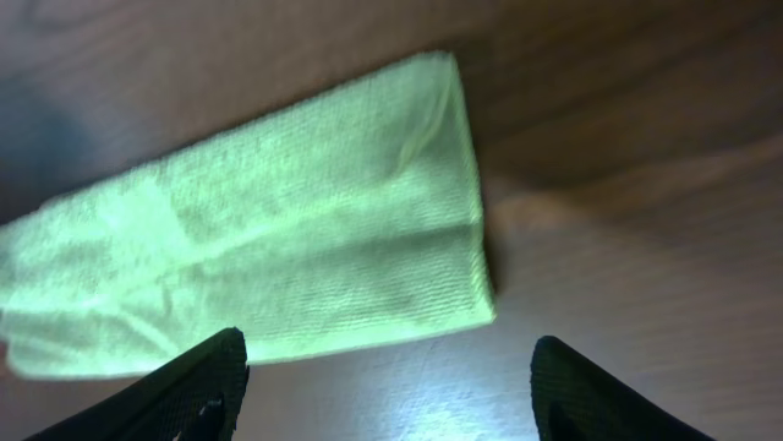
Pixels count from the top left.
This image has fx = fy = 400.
lateral correction for the cloth located at <291, 233>: left
the cloth located at <291, 233> depth along approach from fingertips (inches): 4.2
